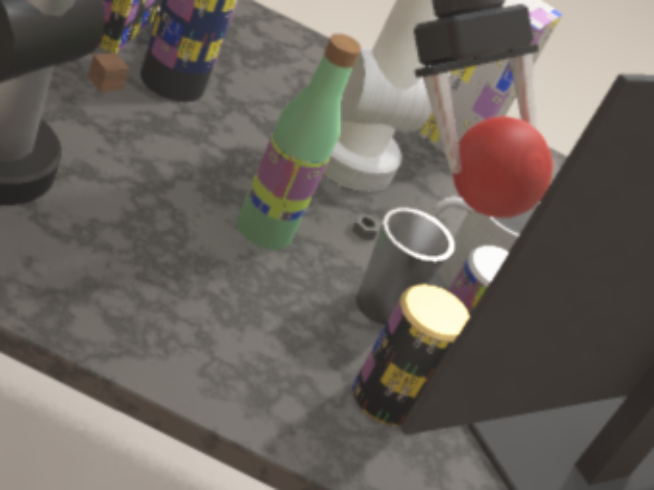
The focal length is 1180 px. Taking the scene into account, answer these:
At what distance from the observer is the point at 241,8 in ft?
5.045

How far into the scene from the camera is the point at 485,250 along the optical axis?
3.627 feet

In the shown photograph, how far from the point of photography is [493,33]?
2.551ft

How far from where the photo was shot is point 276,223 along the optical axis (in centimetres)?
116.9

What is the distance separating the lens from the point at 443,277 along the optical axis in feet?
4.115

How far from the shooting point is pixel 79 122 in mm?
1234

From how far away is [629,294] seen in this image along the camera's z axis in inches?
35.67

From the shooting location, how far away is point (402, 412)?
1.048 m

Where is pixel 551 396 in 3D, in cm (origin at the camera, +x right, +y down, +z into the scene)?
(18.6, 12.6, 97.4)

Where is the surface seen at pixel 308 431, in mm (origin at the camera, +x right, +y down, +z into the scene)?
(-16, 162, 1023)

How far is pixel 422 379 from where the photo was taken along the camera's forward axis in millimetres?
1021
